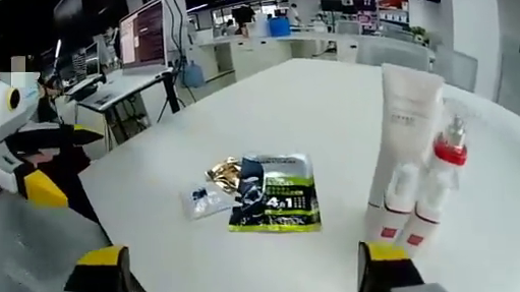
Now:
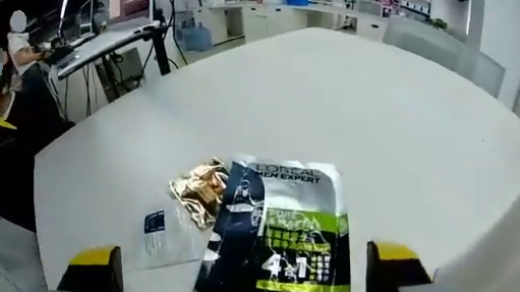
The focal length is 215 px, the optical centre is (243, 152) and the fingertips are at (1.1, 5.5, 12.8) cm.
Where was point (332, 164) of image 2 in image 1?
[305, 153]
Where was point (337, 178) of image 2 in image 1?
[307, 160]
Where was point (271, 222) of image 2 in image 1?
[269, 183]
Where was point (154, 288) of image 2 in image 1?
[205, 226]
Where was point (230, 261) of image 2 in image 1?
[248, 206]
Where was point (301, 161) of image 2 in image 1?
[285, 154]
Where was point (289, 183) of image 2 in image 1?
[277, 165]
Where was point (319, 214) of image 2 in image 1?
[296, 178]
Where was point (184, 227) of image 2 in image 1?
[219, 193]
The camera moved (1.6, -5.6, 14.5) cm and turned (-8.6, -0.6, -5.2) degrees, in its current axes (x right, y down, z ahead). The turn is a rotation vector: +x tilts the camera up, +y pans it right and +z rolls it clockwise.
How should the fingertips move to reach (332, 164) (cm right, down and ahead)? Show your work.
Same point in image 1: (305, 153)
Lens distortion: small
Without the rotation = (305, 153) rotated by (8.6, 0.6, 5.2) degrees = (309, 126)
Disparity in y = 126 - 164 = -38 px
Pixels from centre = 126 - 152 = -26 px
Depth = (focal length · move down - pixels from centre · move ahead) / disparity = (215 · (-5.6) - (-26) · 14.5) / (-38) = (-1204 - (-377)) / (-38) = -827 / (-38) = 21.8 cm
Right of the camera ≈ 9.6 cm
Down from the camera ≈ 1.3 cm
Offset = (right, down, depth) - fingertips = (9.6, 1.3, 21.8) - (1.1, 5.5, 12.8) = (8.5, -4.2, 9.0) cm
Would the fingertips close on that exact spot? no
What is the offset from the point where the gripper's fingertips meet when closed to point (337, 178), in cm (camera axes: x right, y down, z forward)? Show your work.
Same point in image 1: (307, 160)
Lens distortion: small
Without the rotation = (307, 160) rotated by (8.6, 0.6, 5.2) degrees = (310, 134)
Disparity in y = 134 - 178 = -44 px
Pixels from centre = 134 - 152 = -18 px
Depth = (focal length · move down - pixels from centre · move ahead) / disparity = (215 · (-5.6) - (-18) · 14.5) / (-44) = (-1204 - (-261)) / (-44) = -943 / (-44) = 21.4 cm
Right of the camera ≈ 10.1 cm
Down from the camera ≈ 2.8 cm
Offset = (right, down, depth) - fingertips = (10.1, 2.8, 21.4) - (1.1, 5.5, 12.8) = (9.0, -2.7, 8.6) cm
Would the fingertips close on that exact spot? no
